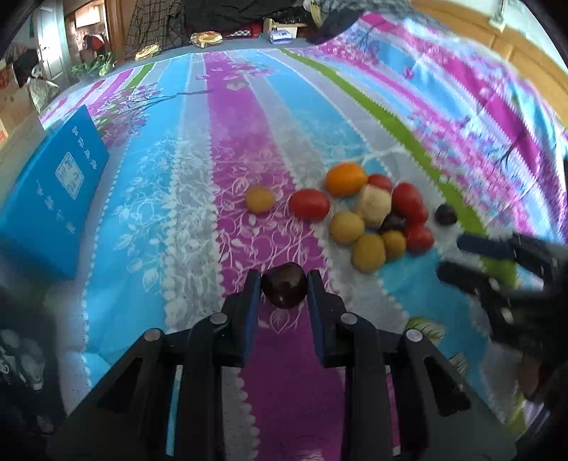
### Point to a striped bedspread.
x=177, y=177

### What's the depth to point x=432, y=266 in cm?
15.5

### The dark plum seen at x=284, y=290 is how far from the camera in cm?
11.1

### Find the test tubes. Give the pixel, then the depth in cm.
Not visible

